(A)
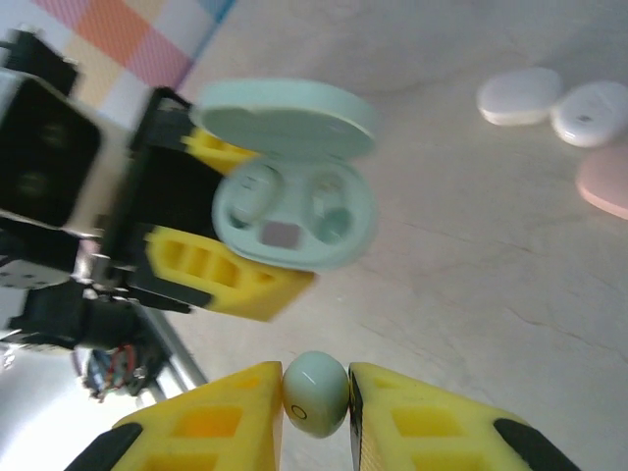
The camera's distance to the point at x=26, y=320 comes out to 40.4 cm.
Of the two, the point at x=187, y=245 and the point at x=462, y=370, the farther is the point at x=462, y=370.
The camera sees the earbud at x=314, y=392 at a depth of 8.2 cm.
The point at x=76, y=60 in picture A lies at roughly 61.9 cm from the camera.
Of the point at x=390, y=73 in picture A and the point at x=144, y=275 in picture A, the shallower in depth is the point at x=144, y=275 in picture A.
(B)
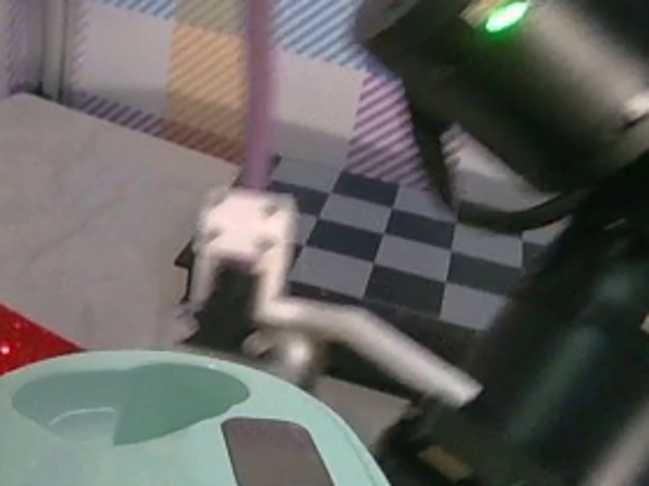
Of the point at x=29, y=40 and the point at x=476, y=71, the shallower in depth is the point at x=476, y=71.
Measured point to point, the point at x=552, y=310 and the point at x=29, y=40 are 68.7 cm apart.
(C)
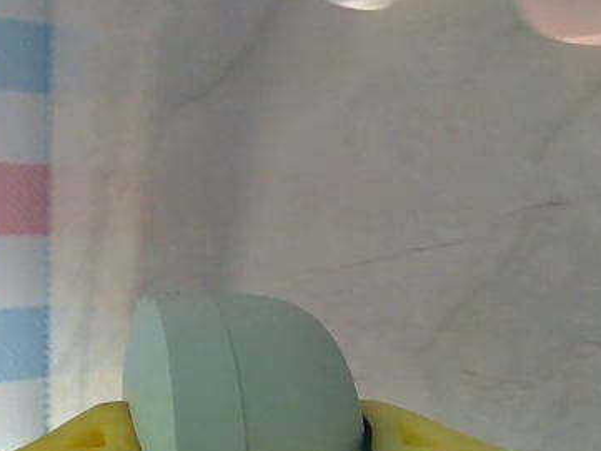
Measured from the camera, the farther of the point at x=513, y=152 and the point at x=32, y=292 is the point at x=32, y=292.
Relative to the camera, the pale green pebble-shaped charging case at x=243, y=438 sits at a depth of 7.4 cm.
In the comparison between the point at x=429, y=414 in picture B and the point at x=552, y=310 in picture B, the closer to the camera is the point at x=429, y=414 in picture B.
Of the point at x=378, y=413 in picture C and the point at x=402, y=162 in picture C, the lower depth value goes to the point at x=378, y=413 in picture C.
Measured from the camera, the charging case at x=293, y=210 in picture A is 13.2 cm away.
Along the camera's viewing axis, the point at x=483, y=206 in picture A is 31.5 cm out.
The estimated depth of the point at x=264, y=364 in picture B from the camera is 22.2 cm.
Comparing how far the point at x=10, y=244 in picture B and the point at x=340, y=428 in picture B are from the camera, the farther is the point at x=10, y=244 in picture B.
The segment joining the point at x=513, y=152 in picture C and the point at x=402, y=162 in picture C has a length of 5.4 cm.
